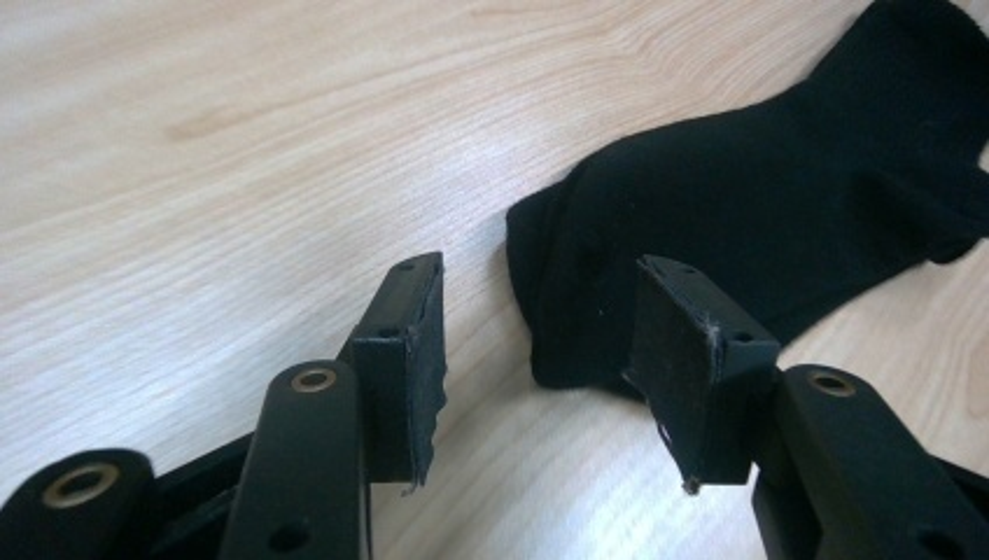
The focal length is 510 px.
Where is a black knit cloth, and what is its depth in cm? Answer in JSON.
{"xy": [815, 190], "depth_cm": 19.0}
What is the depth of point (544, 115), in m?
0.185
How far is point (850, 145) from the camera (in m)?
0.207
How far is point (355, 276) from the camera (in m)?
0.145
